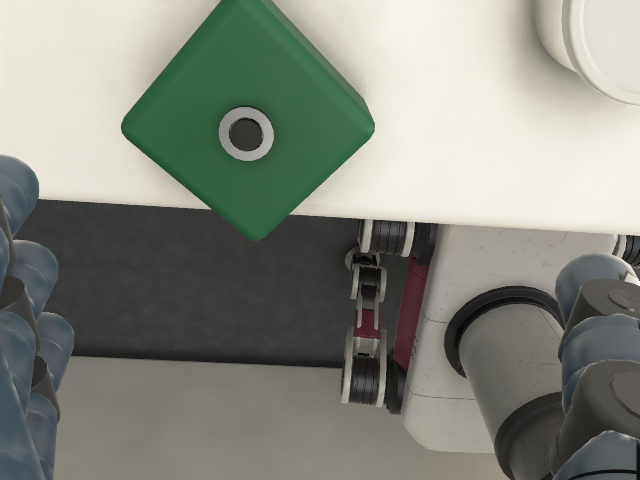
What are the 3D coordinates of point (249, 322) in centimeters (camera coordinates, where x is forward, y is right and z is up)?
(148.0, -20.8, -24.3)

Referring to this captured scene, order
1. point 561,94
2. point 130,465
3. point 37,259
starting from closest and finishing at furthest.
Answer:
point 37,259
point 561,94
point 130,465

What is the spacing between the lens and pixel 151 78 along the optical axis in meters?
0.304

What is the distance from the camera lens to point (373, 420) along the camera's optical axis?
1321mm

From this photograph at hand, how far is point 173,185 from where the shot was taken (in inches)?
13.27

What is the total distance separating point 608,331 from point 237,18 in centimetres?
20.4

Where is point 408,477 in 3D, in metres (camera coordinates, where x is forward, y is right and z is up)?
(1.177, 0.207, -0.557)

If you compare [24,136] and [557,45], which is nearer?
[557,45]

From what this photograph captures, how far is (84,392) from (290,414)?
0.549m

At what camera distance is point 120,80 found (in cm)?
30.5

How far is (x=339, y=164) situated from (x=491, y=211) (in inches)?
5.36

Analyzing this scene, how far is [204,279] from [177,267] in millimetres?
81

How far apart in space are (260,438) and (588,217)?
1.077m

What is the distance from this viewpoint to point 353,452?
1227 mm

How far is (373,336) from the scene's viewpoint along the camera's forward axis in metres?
0.990

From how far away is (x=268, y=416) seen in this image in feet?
4.284

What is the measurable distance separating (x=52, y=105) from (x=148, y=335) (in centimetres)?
128.8

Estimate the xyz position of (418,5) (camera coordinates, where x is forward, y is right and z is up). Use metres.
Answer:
(0.288, 0.057, 0.135)

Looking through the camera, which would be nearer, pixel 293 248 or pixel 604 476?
pixel 604 476

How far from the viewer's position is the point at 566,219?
35.5 centimetres

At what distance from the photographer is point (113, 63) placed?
11.81 inches

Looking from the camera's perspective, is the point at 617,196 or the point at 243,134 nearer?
the point at 243,134

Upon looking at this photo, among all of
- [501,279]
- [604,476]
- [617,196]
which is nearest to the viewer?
[604,476]
